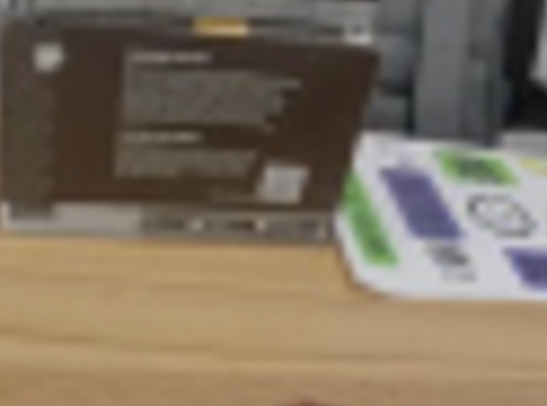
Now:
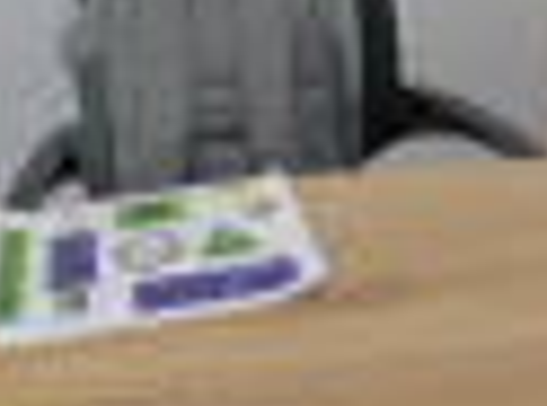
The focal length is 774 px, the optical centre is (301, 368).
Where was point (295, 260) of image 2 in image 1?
out of view
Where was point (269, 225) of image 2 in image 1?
out of view
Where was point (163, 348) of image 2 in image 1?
out of view
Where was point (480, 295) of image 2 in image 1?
out of view
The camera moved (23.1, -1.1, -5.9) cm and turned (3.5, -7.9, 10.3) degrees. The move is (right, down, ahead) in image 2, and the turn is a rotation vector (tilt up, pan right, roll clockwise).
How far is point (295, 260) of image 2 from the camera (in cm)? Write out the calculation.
Match in image 1: out of view, so can't triangulate
Depth by eye ≈ 42.0 cm
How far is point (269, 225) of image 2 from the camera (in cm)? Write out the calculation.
Match in image 1: out of view, so can't triangulate
Depth by eye ≈ 45.0 cm
